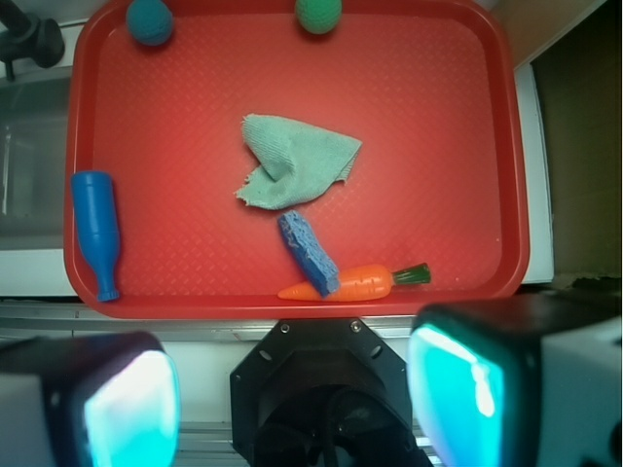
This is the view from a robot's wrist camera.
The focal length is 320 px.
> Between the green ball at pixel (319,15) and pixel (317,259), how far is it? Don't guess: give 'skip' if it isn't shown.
21.3 cm.
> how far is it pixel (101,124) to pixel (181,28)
11.9 cm.
